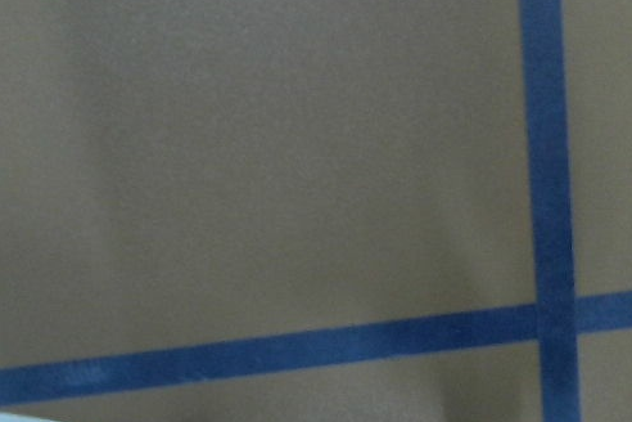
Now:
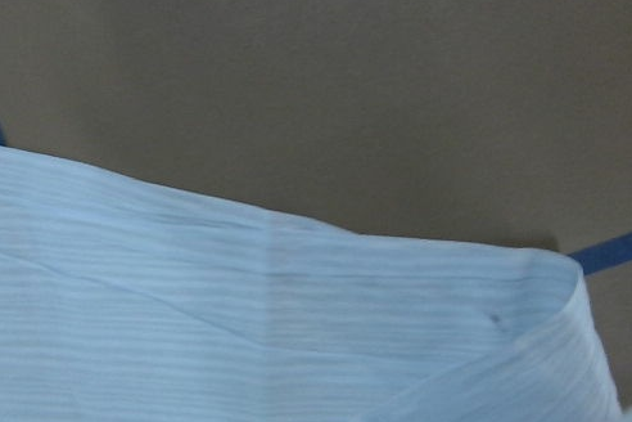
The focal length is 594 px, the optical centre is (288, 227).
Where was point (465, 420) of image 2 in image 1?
out of view
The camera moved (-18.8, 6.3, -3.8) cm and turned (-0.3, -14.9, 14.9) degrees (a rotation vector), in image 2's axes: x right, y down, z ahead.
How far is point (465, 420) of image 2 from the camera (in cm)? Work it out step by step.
Match in image 1: out of view, so can't triangulate
Depth ≈ 21.2 cm
